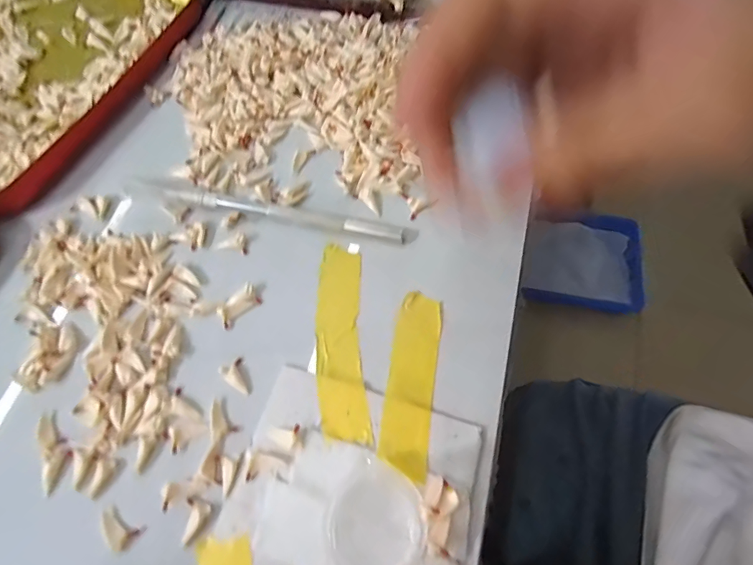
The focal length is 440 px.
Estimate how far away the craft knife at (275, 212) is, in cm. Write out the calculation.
Edge pixels: (136, 180), (414, 240)
Real size across the line of sight: about 14.6 cm
Apparent size = sqrt((414 - 136)^2 + (240 - 180)^2) = 284 px
Depth = focal length * real size / apparent size = 440 * 14.6 / 284 = 22.6 cm
